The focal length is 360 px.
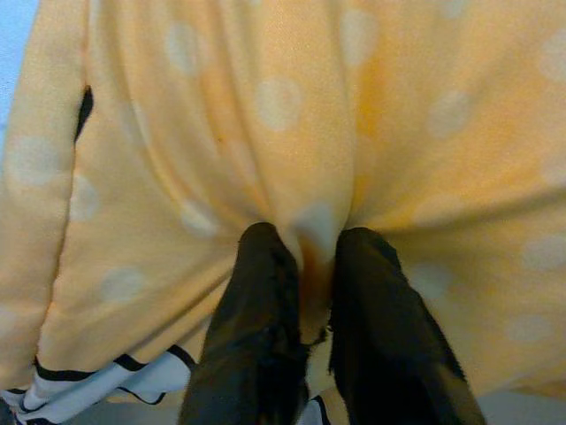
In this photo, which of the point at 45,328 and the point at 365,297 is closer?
the point at 365,297

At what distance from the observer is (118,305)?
0.11m

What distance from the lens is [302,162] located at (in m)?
0.08

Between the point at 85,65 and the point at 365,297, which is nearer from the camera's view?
the point at 365,297

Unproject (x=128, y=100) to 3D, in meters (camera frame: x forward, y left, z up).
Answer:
(0.094, 0.041, 0.029)

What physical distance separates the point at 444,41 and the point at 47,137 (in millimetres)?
104

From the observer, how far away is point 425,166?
0.08 metres

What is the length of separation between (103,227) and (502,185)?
0.11 meters

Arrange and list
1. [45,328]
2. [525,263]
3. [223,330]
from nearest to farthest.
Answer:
[223,330] < [525,263] < [45,328]

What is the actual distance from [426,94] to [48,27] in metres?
0.10

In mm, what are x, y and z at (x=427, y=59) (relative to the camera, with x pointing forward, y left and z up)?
(77, -31, 32)

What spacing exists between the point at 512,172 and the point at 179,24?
0.08 m

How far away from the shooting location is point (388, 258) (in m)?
0.07

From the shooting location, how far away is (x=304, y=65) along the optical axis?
75 mm

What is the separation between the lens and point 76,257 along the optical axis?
0.11 meters

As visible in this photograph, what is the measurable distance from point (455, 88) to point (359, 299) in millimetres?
51

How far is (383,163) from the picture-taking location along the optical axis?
82 mm

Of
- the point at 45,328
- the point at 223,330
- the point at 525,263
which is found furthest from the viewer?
the point at 45,328

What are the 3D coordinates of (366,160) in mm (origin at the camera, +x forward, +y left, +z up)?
(82, -19, 11)

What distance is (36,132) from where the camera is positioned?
99 mm

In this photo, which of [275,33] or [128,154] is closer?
[275,33]

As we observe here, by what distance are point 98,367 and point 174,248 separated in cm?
5.9

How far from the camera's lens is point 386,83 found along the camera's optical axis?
79 mm
